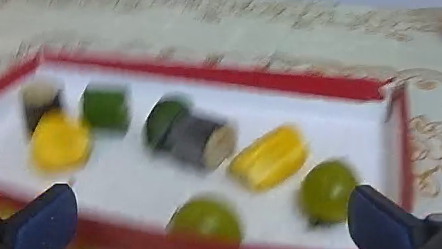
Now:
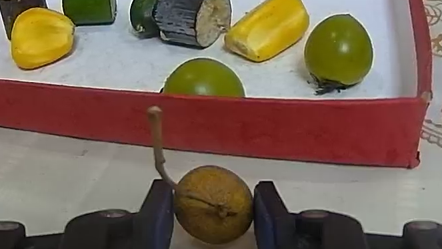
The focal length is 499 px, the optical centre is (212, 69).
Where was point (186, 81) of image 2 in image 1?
[193, 217]
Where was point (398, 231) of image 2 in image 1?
out of view
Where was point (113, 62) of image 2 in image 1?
[125, 176]
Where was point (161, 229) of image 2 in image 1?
on the gripper
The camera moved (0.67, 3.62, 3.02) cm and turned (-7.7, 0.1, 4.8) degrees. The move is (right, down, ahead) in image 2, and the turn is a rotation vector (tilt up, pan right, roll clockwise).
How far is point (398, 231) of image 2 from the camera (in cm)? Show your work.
Match in image 1: out of view, so can't triangulate
Estimated depth ≈ 17.0 cm
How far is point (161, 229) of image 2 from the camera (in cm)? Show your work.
Match in image 1: it moves with the camera, so can't triangulate
Estimated depth ≈ 9.9 cm
